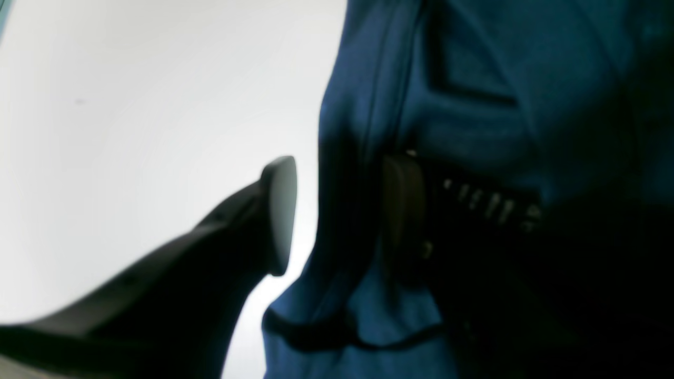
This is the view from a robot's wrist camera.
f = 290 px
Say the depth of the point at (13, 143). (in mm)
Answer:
Looks like 174 millimetres.
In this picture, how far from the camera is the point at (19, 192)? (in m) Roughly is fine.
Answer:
The depth is 0.18 metres.
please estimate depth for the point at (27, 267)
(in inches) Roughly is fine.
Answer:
Close to 7 inches.
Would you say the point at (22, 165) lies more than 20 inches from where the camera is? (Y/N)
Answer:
N.
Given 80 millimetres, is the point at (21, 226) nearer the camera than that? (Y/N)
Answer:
N.
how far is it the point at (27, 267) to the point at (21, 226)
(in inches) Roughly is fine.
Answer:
Around 1 inch, point to point.
